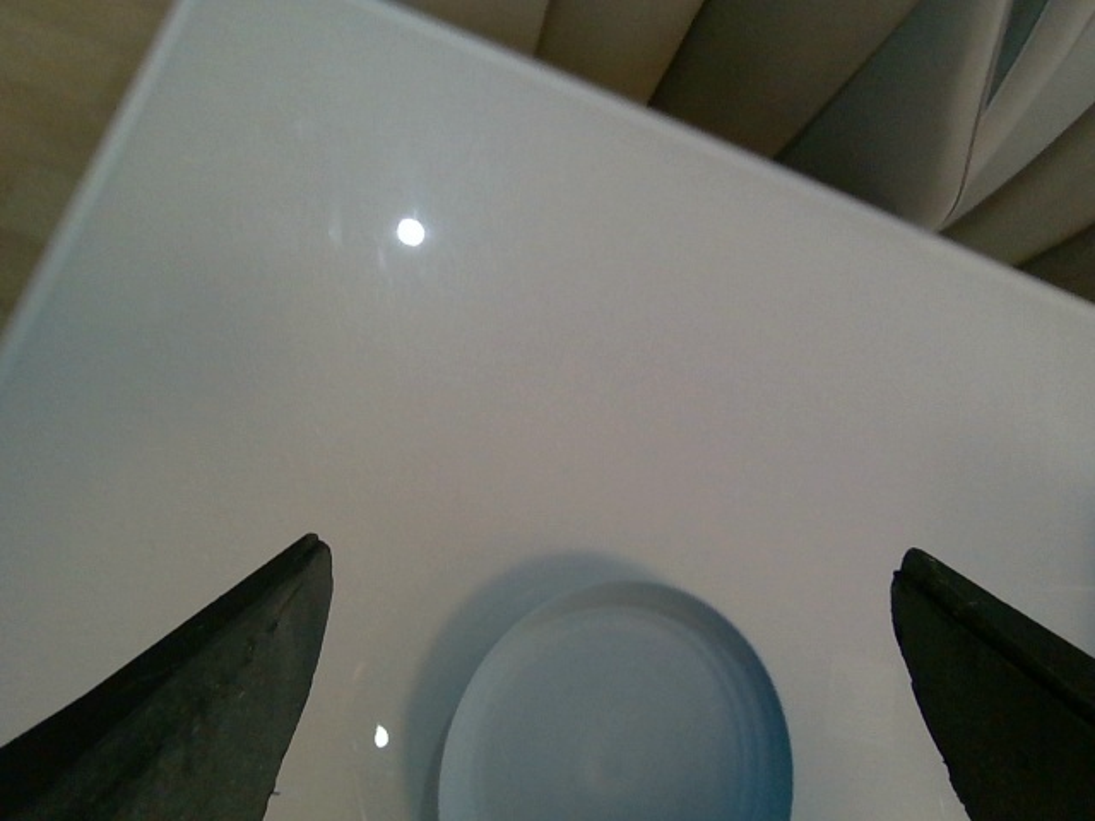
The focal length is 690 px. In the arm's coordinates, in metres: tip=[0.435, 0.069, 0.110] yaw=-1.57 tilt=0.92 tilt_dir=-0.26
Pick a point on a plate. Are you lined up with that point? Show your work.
Plate: at (621, 705)
Where the gripper would land if it went straight down: (377, 634)
Error right in the image ≈ 0.134 m
Error up in the image ≈ -0.034 m
Image right, in the arm's axes = (cos(yaw), sin(yaw)) = (cos(-1.57), sin(-1.57)) = (0.001, -1.000)
Image up, in the arm's axes = (-sin(yaw), cos(yaw)) = (1.000, 0.001)
Move = error right · image right + error up · image up = 0.134 · (0.001, -1.000) + (-0.034) · (1.000, 0.001) = (-0.034, -0.134) m
Goal = tip + move = (0.435, 0.069) + (-0.034, -0.134) = (0.401, -0.065) m
Length of the move = √((-0.034)² + (-0.134)²) = 0.138 m
Lined up (within 0.02 m)? 0.138 ≥ 0.02, so no
